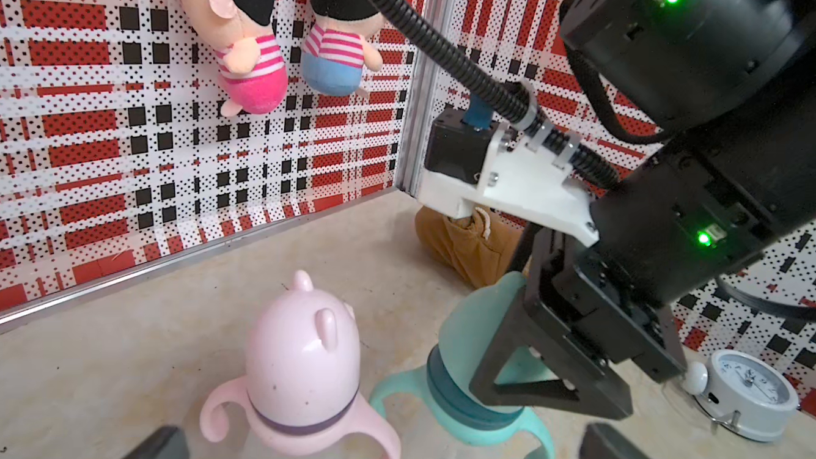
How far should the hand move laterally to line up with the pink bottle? 1.7 inches to the left.
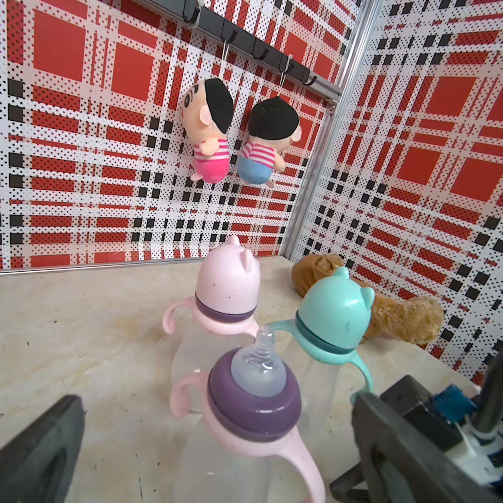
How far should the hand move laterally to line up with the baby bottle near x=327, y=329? 4.4 inches to the right.
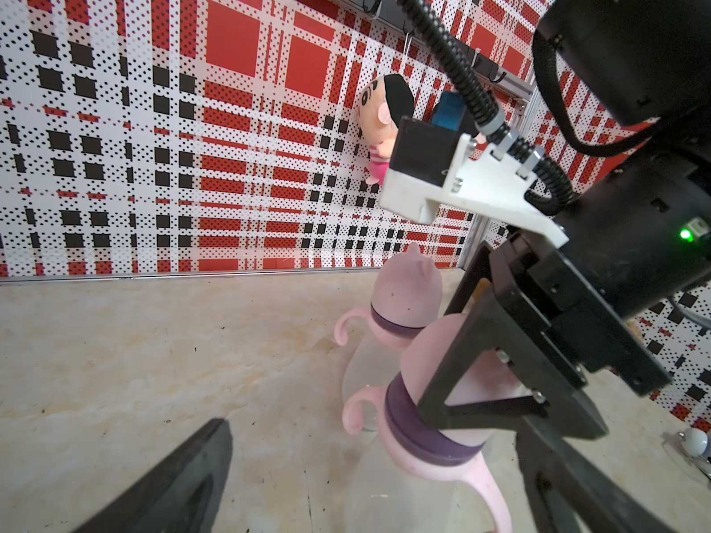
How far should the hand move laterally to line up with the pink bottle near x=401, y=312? 1.1 inches to the right.
